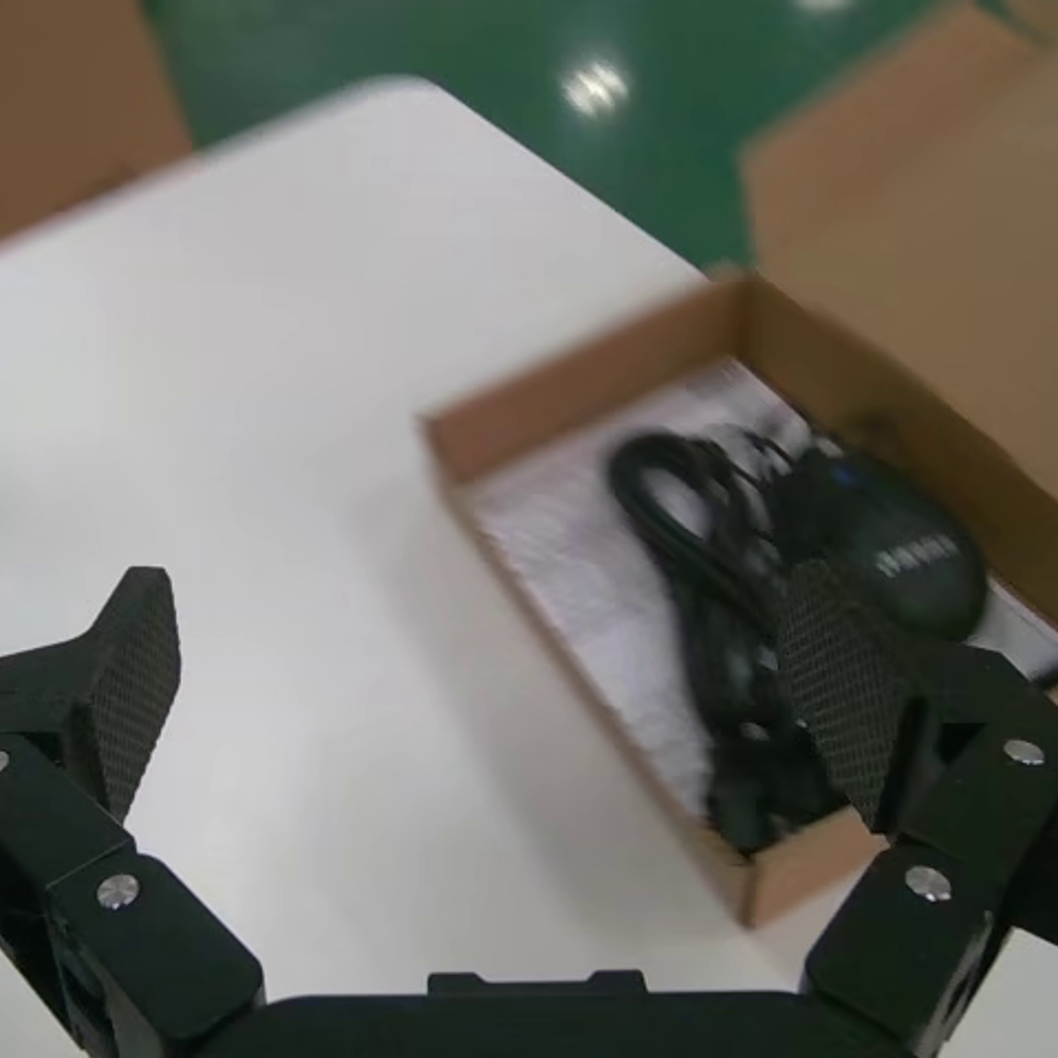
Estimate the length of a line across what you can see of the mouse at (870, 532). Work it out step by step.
True size ~ 8.7 cm
Edge pixels: (772, 482), (988, 592)
Size in pixels = sqrt((988 - 772)**2 + (592 - 482)**2) = 242 px
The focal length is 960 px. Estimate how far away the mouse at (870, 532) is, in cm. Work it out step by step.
Depth = focal length * true size / size in pixels = 960 * 8.7 / 242 = 34.5 cm
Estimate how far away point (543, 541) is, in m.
0.425
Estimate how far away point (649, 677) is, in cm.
37.7
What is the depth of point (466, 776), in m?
0.375
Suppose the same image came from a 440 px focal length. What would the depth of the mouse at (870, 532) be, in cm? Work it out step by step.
Depth = focal length * true size / size in pixels = 440 * 8.7 / 242 = 15.8 cm
